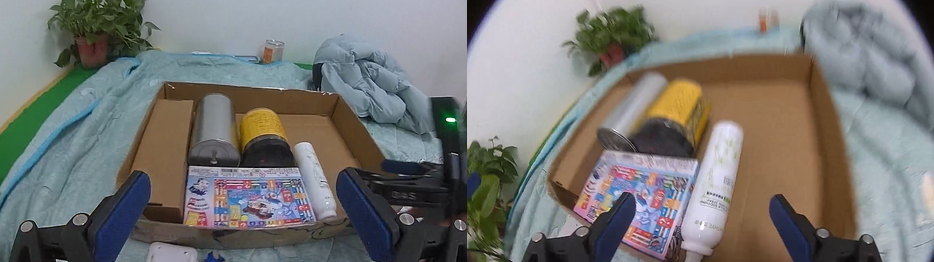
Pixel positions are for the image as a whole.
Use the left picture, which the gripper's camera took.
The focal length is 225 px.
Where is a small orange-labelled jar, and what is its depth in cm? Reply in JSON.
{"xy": [274, 51], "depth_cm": 105.6}
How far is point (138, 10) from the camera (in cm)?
84.5
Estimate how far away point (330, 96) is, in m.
0.629
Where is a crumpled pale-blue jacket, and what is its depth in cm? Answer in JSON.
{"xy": [370, 82], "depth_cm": 68.4}
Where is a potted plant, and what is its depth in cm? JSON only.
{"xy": [94, 24], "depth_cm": 69.4}
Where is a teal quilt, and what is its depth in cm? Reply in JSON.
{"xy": [59, 144], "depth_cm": 40.5}
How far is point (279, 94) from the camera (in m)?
0.622
